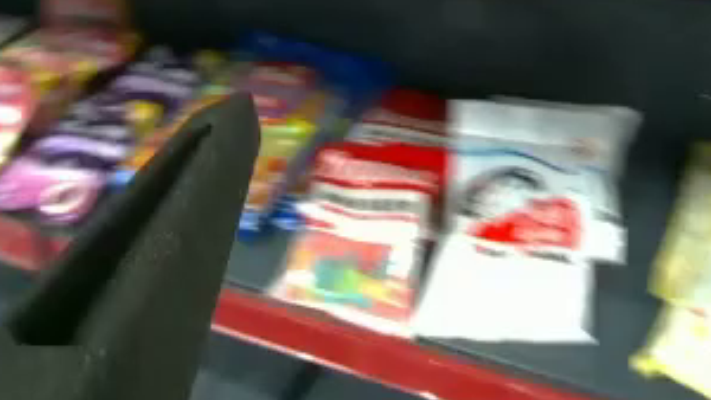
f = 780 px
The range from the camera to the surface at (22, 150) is 33.6 in.
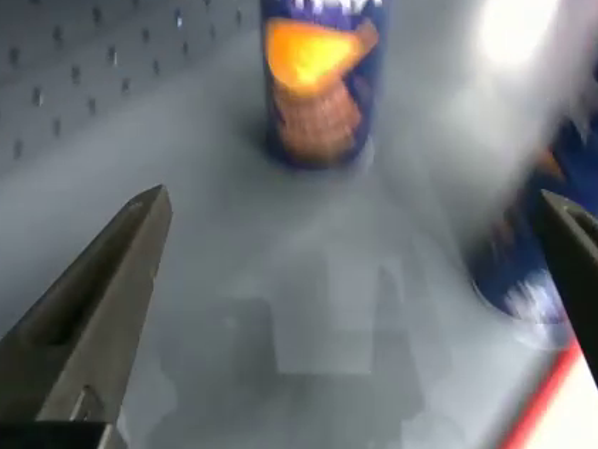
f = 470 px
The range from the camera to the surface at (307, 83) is 9.0 in.
